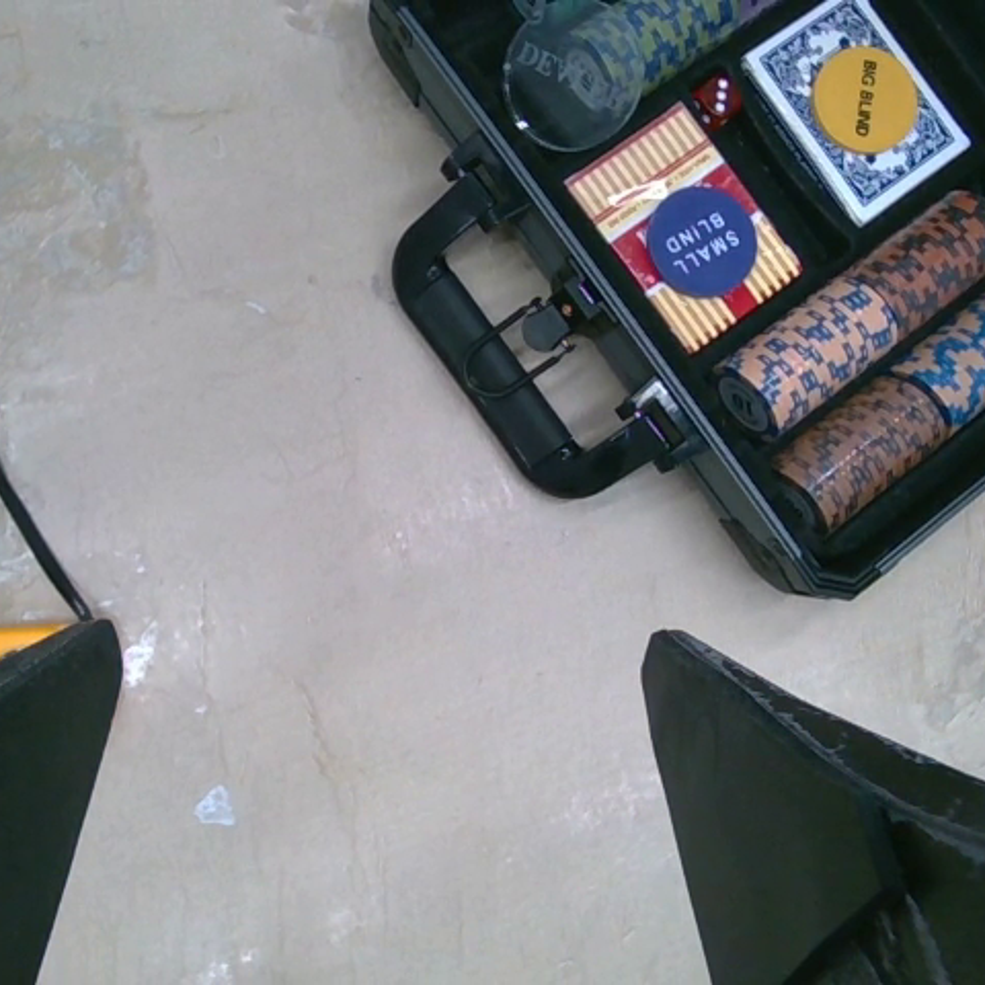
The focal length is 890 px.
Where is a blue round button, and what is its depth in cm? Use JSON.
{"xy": [698, 226], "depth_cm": 37.6}
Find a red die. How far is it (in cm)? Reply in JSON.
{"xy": [717, 93], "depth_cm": 38.6}
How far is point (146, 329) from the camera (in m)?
0.383
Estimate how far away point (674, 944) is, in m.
0.390
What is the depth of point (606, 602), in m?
0.395
